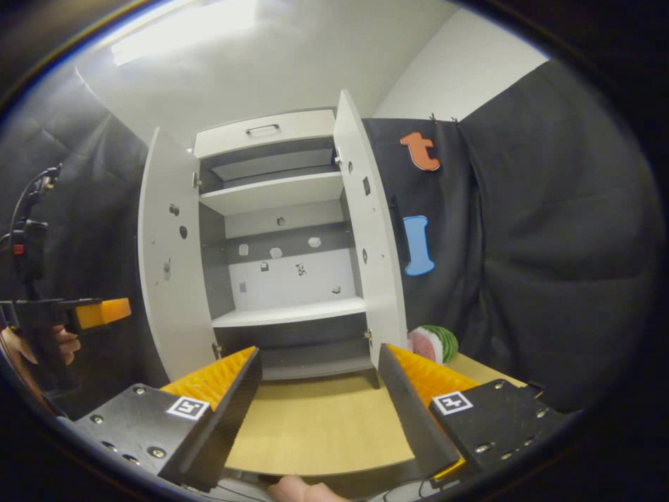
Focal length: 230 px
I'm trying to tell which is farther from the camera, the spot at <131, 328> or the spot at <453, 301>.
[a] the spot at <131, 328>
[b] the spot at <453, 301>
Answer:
b
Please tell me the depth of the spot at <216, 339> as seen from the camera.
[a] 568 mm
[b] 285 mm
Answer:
a
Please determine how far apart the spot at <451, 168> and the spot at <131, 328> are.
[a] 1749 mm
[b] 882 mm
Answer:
a
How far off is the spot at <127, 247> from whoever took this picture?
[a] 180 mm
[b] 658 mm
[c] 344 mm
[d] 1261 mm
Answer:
b
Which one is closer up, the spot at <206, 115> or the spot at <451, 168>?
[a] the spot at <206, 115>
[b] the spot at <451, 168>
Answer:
b
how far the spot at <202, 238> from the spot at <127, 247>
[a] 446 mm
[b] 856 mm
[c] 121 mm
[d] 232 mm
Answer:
a
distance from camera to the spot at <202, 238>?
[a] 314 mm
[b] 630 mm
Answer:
b
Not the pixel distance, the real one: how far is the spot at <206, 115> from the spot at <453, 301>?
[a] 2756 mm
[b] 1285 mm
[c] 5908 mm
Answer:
a
